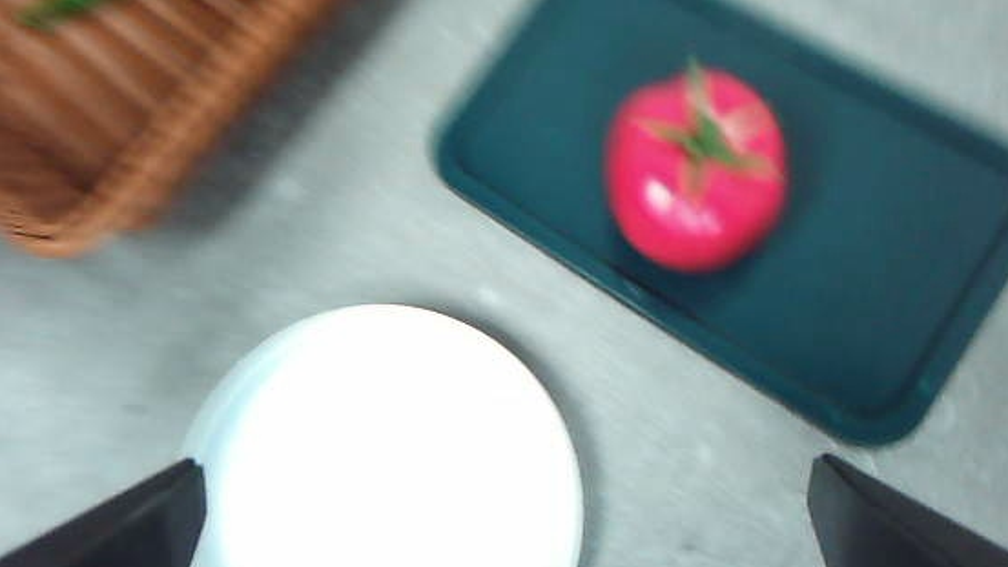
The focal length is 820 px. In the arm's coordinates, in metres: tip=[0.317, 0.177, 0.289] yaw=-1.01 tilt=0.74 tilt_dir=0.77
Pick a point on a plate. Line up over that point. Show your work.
Plate: pixel (385, 566)
Spot straight below the gripper: (610, 551)
Offset right in the image ≈ -0.102 m
Offset up in the image ≈ -0.007 m
Image right, in the arm's axes = (cos(yaw), sin(yaw)) = (cos(-1.01), sin(-1.01)) = (0.532, -0.847)
Image up, in the arm's axes = (-sin(yaw), cos(yaw)) = (0.847, 0.532)
Move = offset right × image right + offset up × image up = -0.102 × (0.532, -0.847) + (-0.007) × (0.847, 0.532) = (-0.060, 0.083) m
New position = tip + move = (0.317, 0.177) + (-0.060, 0.083) = (0.257, 0.260) m
Distance to move = √((-0.060)² + 0.083²) = 0.102 m
Lined up before the move (within 0.02 m)? 0.102 ≥ 0.02, so no
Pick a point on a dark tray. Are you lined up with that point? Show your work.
Dark tray: pixel (850, 316)
Spot straight below the gripper: (610, 551)
Offset right in the image ≈ 0.113 m
Offset up in the image ≈ 0.103 m
Image right, in the arm's axes = (cos(yaw), sin(yaw)) = (cos(-1.01), sin(-1.01)) = (0.532, -0.847)
Image up, in the arm's axes = (-sin(yaw), cos(yaw)) = (0.847, 0.532)
Move = offset right × image right + offset up × image up = 0.113 × (0.532, -0.847) + 0.103 × (0.847, 0.532) = (0.147, -0.041) m
New position = tip + move = (0.317, 0.177) + (0.147, -0.041) = (0.464, 0.136) m
Distance to move = √(0.147² + (-0.041)²) = 0.153 m
Lined up (within 0.02 m)? 0.153 ≥ 0.02, so no
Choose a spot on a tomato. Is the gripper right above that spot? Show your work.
Tomato: pixel (697, 155)
Spot straight below the gripper: (610, 551)
Offset right in the image ≈ 0.044 m
Offset up in the image ≈ 0.152 m
Image right, in the arm's axes = (cos(yaw), sin(yaw)) = (cos(-1.01), sin(-1.01)) = (0.532, -0.847)
Image up, in the arm's axes = (-sin(yaw), cos(yaw)) = (0.847, 0.532)
Move = offset right × image right + offset up × image up = 0.044 × (0.532, -0.847) + 0.152 × (0.847, 0.532) = (0.152, 0.044) m
New position = tip + move = (0.317, 0.177) + (0.152, 0.044) = (0.469, 0.221) m
Distance to move = √(0.152² + 0.044²) = 0.158 m
Lined up (within 0.02 m)? 0.158 ≥ 0.02, so no
